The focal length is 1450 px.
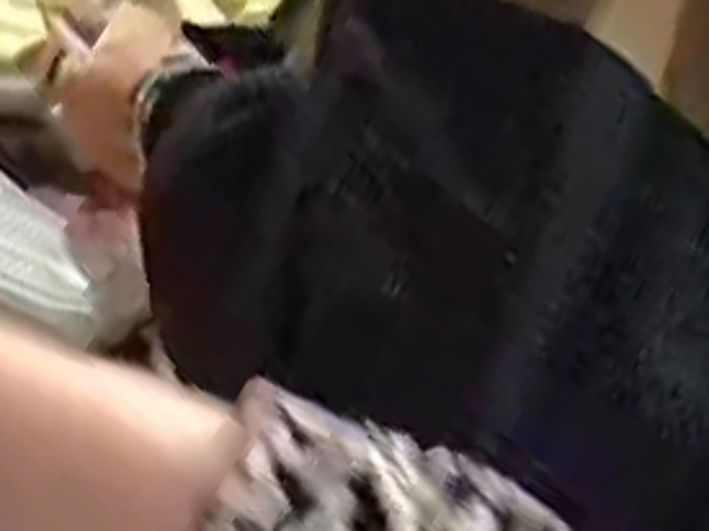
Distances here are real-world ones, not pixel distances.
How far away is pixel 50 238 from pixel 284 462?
0.481 m

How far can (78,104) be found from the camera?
2.471 ft

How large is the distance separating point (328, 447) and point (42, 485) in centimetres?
7.0

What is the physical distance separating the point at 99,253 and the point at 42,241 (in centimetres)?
3.2

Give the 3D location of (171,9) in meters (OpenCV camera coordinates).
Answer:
(-0.159, -0.222, 1.269)

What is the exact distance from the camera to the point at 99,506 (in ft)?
1.140

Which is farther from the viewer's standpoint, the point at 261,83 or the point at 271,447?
the point at 261,83

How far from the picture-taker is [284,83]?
0.689 metres

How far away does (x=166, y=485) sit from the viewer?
1.121ft

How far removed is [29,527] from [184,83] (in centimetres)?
40.2

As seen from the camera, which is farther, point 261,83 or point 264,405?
point 261,83

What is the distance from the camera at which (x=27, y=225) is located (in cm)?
81.6

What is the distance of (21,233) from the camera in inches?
31.92

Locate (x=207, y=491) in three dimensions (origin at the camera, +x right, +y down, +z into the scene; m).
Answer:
(-0.035, 0.053, 0.340)

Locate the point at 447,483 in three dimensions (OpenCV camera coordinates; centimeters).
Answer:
(2.4, 5.6, 36.9)

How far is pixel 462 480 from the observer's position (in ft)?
1.200

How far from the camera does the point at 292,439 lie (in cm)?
35.8

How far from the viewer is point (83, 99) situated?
751 mm

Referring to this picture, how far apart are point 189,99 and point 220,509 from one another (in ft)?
1.358

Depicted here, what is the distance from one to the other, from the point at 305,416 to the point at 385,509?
0.108 feet
